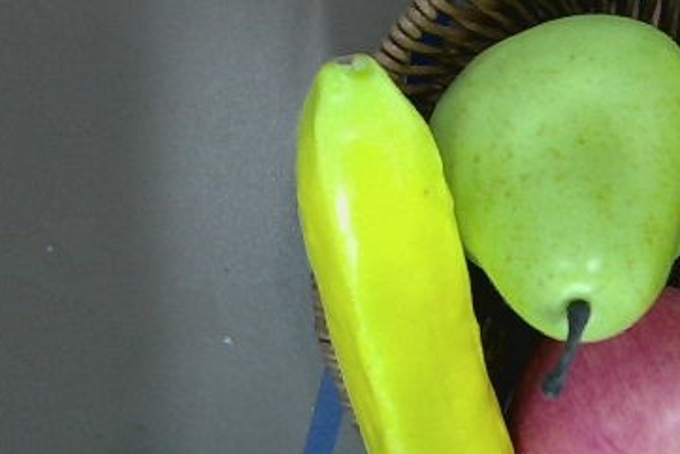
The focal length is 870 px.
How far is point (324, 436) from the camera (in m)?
0.299
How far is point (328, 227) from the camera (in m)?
0.190
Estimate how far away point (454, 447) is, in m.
0.210
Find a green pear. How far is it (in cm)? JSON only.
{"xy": [573, 168], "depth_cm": 18.9}
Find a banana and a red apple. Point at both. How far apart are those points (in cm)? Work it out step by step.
Banana: pixel (394, 328), depth ≈ 19.8 cm
Red apple: pixel (677, 439), depth ≈ 20.9 cm
Gap across the image ≈ 7.4 cm
Depth gap = 20.9 − 19.8 = 1.1 cm
Straight-line distance = √(gap across the image² + depth gap²) = √(7.4² + 1.1²) = 7.5 cm
